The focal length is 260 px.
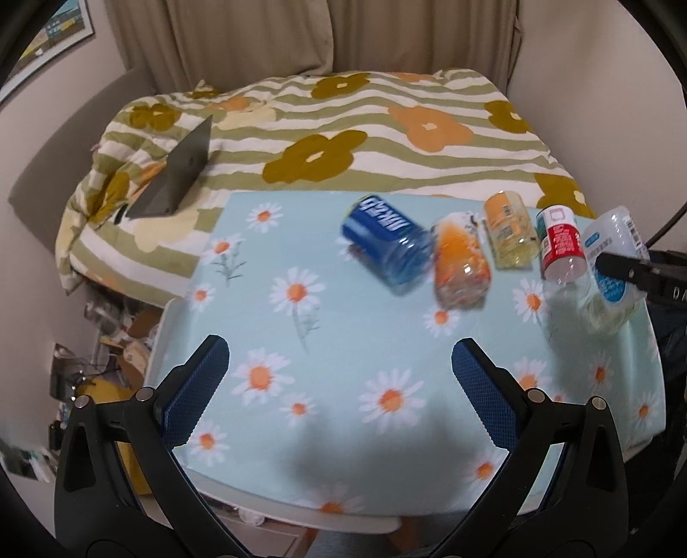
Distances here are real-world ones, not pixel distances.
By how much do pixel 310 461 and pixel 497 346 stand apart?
22.3 centimetres

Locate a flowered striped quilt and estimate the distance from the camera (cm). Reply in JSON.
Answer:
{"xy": [343, 129], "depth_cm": 74.1}

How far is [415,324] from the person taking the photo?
262 millimetres

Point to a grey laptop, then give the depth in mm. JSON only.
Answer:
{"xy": [176, 171], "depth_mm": 591}

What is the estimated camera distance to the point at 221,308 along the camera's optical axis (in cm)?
28.6

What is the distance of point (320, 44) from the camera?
93.2 centimetres

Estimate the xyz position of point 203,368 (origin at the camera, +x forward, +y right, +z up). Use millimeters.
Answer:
(82, -51, -39)

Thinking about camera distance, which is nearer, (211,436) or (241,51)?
(211,436)

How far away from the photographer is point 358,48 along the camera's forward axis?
103.2 cm

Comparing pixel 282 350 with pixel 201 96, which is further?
pixel 201 96

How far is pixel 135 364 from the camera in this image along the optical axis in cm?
67.3

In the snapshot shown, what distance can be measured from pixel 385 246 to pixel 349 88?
0.96 meters

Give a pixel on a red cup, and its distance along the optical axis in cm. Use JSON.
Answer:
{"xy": [560, 245], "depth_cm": 23.9}

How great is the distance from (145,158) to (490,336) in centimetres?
117.5

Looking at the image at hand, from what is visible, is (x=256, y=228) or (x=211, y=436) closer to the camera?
(x=211, y=436)

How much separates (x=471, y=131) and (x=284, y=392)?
2.967 feet

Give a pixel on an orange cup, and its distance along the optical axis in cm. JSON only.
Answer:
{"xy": [459, 265], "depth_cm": 23.3}

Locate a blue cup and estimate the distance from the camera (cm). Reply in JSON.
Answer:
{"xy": [387, 240], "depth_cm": 25.2}

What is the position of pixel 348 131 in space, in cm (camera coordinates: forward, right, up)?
(72.4, 2.2, 39.2)

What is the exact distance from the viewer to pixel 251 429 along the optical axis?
0.21 meters

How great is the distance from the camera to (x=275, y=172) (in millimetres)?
690

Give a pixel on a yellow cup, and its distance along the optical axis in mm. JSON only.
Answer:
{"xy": [509, 236], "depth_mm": 253}

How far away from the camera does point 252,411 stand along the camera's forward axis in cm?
22.4
